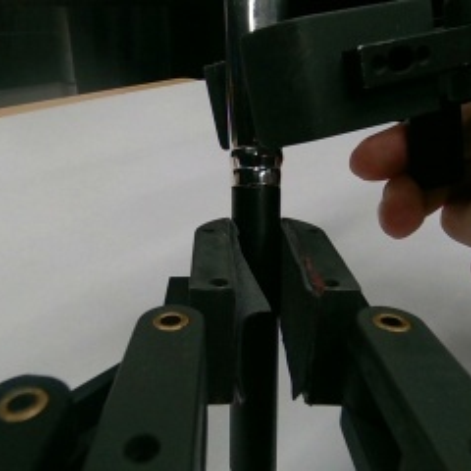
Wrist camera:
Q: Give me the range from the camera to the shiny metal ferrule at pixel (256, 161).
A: approx. 8.8 centimeters
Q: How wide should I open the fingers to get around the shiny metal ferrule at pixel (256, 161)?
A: approx. 1.0 centimeters
